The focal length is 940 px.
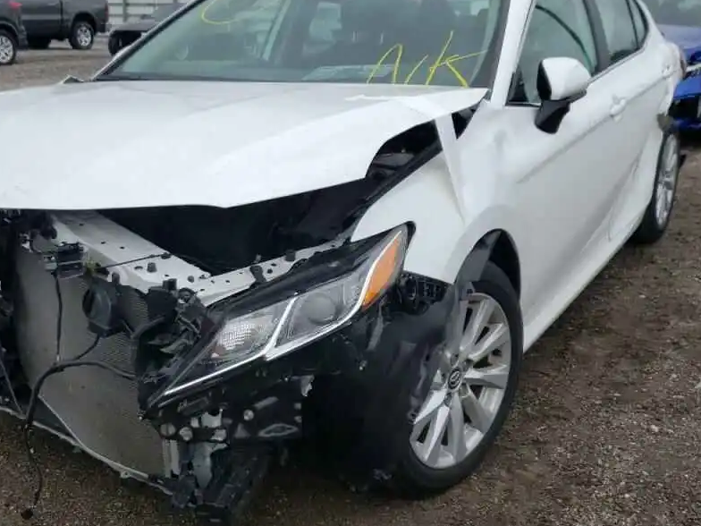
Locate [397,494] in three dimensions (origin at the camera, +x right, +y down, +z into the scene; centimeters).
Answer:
(14, 72, 293)

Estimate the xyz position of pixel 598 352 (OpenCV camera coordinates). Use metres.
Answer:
(1.12, 0.40, 4.34)

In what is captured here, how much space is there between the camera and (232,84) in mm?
3432

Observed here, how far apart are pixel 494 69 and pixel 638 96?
1.63 m

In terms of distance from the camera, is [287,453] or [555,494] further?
[555,494]

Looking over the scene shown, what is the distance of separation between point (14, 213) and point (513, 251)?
5.34ft

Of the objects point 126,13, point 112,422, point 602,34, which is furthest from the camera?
point 126,13

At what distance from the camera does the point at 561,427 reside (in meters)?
3.60

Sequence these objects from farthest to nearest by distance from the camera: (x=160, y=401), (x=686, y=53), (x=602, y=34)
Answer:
1. (x=686, y=53)
2. (x=602, y=34)
3. (x=160, y=401)

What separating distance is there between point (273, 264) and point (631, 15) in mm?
3522

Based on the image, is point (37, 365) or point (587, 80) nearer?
point (37, 365)

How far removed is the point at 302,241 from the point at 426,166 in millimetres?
459

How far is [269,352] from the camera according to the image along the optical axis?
7.44ft

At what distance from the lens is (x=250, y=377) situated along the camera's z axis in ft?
7.45

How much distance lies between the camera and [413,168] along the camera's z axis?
2.77m

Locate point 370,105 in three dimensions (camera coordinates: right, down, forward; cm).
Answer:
(6, -47, 281)

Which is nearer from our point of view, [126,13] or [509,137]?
[509,137]

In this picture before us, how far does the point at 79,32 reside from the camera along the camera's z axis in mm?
21694

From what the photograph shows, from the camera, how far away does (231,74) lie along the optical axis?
368 centimetres

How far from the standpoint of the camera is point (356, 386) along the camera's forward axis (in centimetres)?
253

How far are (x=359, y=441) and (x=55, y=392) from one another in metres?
0.95

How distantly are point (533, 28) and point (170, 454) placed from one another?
7.19 feet

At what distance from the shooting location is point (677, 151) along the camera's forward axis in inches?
234
